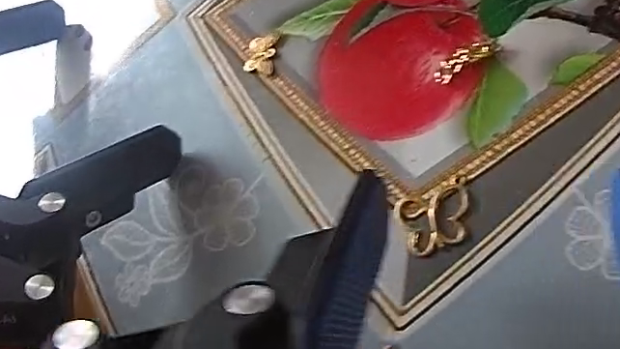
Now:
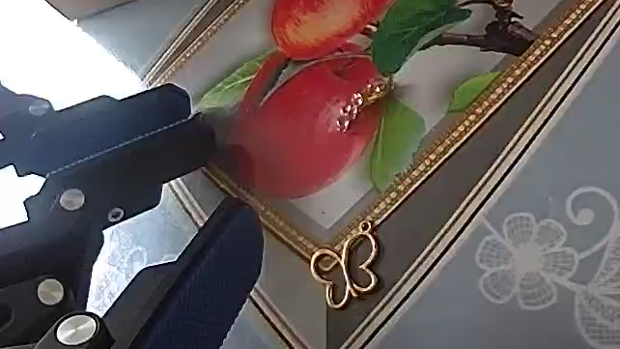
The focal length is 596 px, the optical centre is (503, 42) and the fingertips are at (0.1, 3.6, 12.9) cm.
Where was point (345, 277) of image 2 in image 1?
[432, 226]
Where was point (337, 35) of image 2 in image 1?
out of view
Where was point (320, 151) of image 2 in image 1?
[415, 98]
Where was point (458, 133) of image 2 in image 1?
[559, 105]
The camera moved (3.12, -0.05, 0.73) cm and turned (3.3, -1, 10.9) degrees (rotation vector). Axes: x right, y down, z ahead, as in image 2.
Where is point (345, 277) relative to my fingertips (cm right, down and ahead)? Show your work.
Same point in image 1: (432, 226)
Lens distortion: too large to triangulate
Depth ≈ 12.7 cm
Right of the camera ≈ -3.7 cm
Down from the camera ≈ 5.4 cm
From the fingertips = (right, down, depth) - fingertips = (-3.7, 5.4, 12.7) - (0.1, 3.6, 12.9) = (-3.8, 1.8, -0.2) cm
If I closed now, would that point be between the fingertips? maybe
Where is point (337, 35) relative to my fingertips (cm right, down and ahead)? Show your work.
Same point in image 1: out of view, so can't triangulate
Depth ≈ 16.8 cm
Right of the camera = (x - centre x) × depth / focal length = (337 - 503) × 16.8 / 596 = -4.7 cm
Down from the camera = (y - centre y) × depth / focal length = (35 - 42) × 16.8 / 596 = -0.2 cm
From the fingertips = (right, down, depth) - fingertips = (-4.7, -0.2, 16.8) - (0.1, 3.6, 12.9) = (-4.8, -3.8, 3.9) cm
If I closed now, would that point be between the fingertips? no
